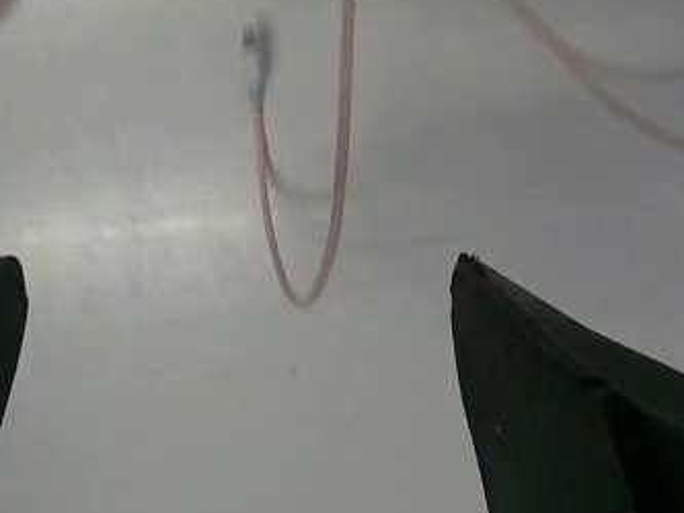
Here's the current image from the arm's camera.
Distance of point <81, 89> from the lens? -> 0.316 m
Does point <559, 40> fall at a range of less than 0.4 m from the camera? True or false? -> True
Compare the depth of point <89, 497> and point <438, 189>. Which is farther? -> Point <89, 497>
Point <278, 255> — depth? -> 0.337 m
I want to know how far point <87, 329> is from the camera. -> 0.352 m
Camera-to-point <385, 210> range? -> 0.329 m
